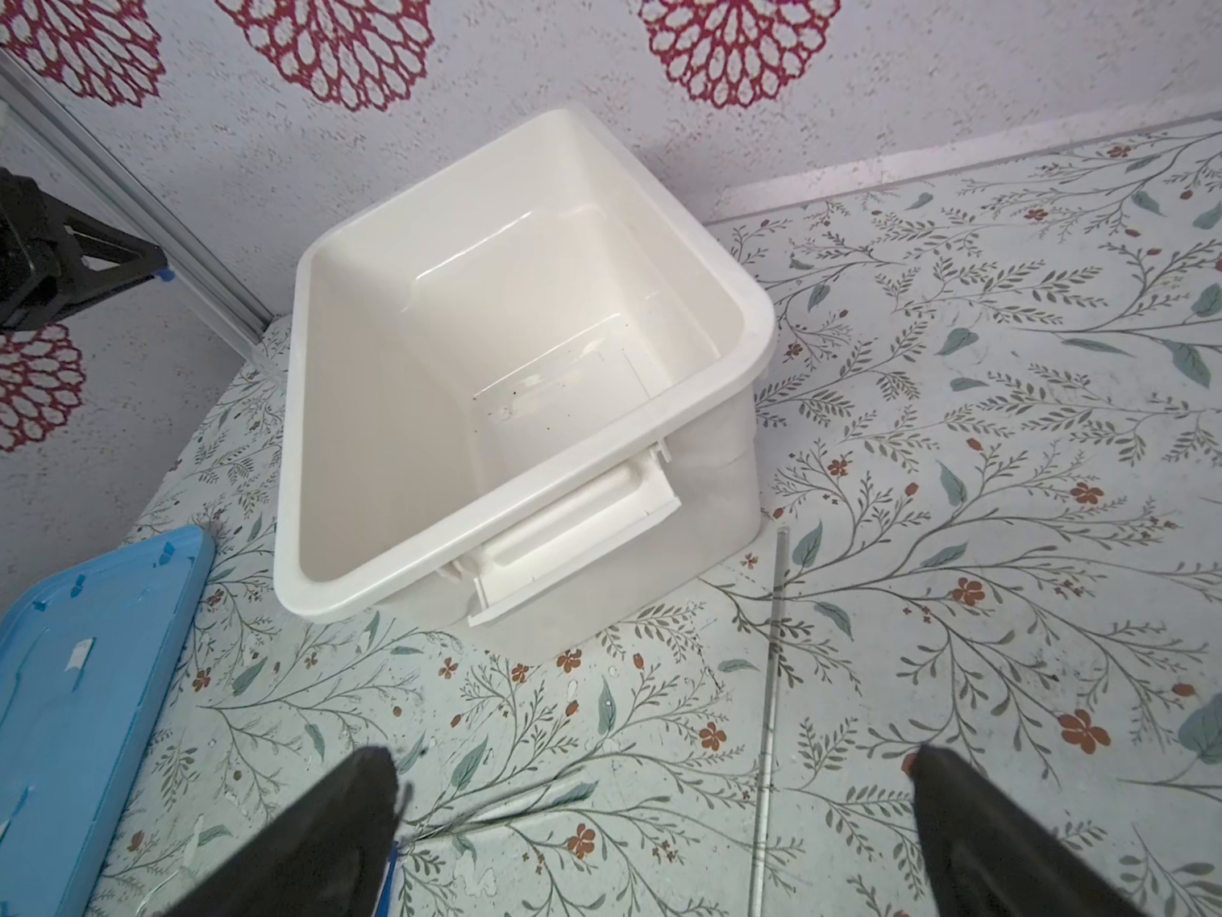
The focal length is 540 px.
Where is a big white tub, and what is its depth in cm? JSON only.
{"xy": [525, 577], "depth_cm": 23.1}
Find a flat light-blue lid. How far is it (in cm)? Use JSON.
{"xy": [30, 720], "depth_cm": 46.6}
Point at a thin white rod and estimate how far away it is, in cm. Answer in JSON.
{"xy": [767, 720], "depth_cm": 30.0}
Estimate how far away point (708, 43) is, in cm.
48.4
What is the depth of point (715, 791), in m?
0.290
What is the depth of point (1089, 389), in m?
0.346
